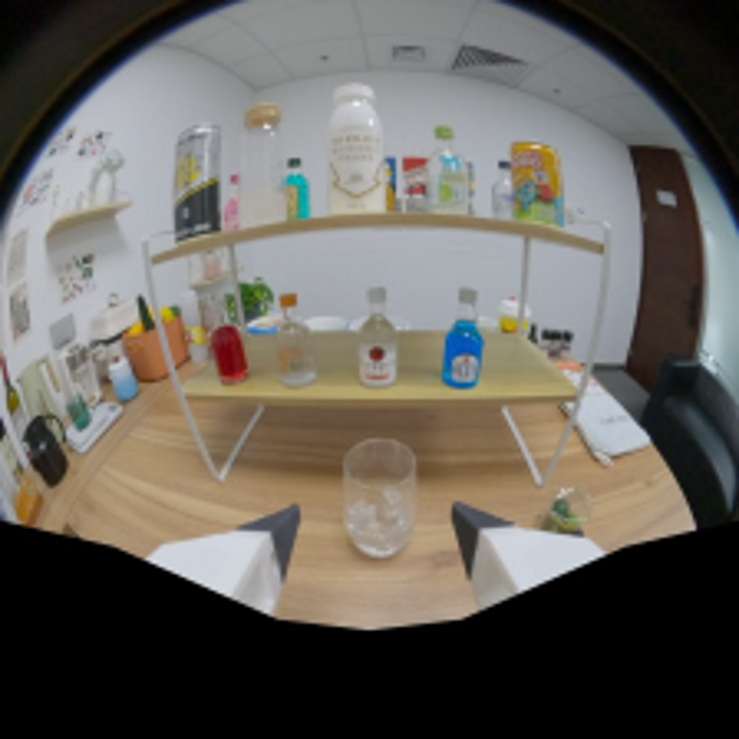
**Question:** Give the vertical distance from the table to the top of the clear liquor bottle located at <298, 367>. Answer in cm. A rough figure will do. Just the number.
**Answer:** 23

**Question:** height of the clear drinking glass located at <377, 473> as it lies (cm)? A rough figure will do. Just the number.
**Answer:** 13

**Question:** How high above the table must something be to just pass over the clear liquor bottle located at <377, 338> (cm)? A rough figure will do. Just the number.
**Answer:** 25

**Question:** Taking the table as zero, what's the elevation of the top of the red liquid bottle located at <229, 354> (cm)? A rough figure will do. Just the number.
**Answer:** 22

